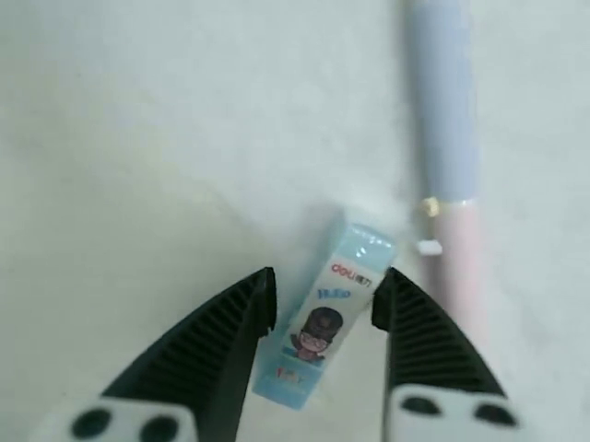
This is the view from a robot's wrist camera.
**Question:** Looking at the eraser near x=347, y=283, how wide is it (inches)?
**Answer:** 0.6in.

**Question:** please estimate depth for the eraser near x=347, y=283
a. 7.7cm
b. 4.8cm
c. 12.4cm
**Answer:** c.

